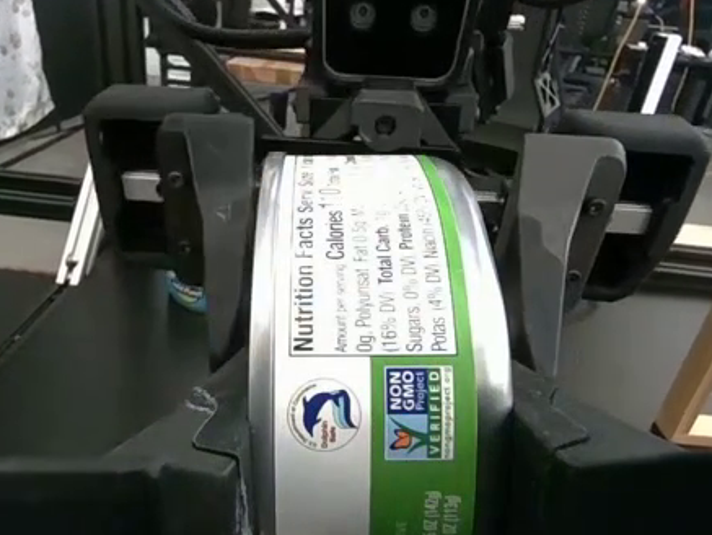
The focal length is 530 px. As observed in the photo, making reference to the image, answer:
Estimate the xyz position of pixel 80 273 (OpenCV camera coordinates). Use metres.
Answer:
(-0.232, 0.005, 0.430)

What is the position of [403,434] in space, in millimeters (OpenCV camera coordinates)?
(5, 19, 63)

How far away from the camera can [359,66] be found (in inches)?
6.71

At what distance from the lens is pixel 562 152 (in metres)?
0.146

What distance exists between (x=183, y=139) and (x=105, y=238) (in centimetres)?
37.5

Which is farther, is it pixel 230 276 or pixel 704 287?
pixel 704 287

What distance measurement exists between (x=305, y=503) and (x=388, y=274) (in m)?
0.030

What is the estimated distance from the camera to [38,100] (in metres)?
3.030

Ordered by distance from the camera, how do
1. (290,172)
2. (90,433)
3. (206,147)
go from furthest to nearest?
(90,433) > (206,147) > (290,172)

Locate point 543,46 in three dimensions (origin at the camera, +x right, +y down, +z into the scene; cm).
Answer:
(14.4, -17.0, 41.5)

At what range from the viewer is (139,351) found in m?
0.363

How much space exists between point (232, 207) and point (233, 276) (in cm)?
2.4

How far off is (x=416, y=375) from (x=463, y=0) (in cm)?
13.0

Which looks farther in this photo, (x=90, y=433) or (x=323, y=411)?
(x=90, y=433)

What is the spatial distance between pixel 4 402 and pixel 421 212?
331 mm

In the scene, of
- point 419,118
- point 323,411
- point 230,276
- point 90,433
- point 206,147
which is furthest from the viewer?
point 90,433

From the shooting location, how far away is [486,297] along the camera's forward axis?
0.230 feet

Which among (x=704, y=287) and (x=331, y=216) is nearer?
(x=331, y=216)

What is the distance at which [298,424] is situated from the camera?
0.205 ft

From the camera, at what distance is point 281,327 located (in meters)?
0.066

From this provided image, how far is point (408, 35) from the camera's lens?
0.163 metres

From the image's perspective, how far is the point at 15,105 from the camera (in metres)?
2.918

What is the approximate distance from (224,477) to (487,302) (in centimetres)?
3.8
